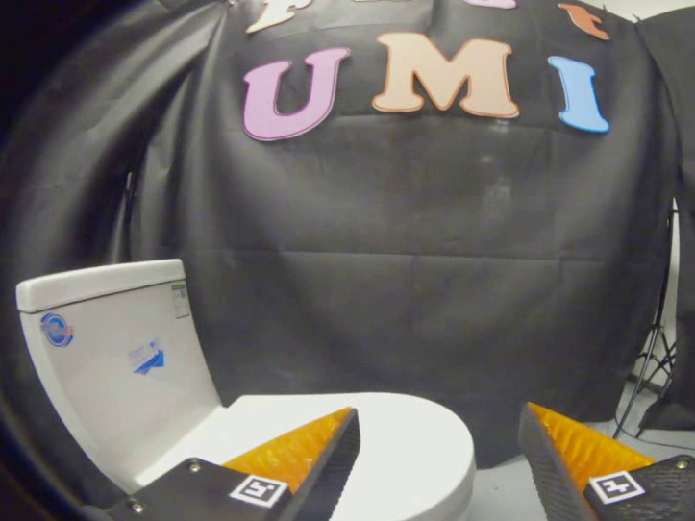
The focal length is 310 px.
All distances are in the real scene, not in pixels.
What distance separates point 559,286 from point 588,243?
0.477 feet

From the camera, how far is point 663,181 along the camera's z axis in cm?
54.7

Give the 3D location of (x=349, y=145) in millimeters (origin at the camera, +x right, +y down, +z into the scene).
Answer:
(-13, -322, 735)

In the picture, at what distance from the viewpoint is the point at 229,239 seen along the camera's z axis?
31.37 inches

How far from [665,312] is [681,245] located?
26.0 cm

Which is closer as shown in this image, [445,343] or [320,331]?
[445,343]

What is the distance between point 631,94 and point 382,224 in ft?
3.092

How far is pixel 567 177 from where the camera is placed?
617 mm

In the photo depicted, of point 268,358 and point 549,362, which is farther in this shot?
point 268,358

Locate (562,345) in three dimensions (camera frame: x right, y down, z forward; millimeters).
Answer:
(499, 229, 591)

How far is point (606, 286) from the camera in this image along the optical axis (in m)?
0.569

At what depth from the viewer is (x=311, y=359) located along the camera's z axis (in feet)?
2.469

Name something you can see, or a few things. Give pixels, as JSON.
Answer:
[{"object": "toilet", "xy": [110, 348]}]

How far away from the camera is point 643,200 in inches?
21.82

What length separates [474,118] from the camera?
26.30 inches

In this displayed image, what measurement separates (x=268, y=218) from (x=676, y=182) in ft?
3.978

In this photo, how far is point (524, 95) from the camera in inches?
25.36
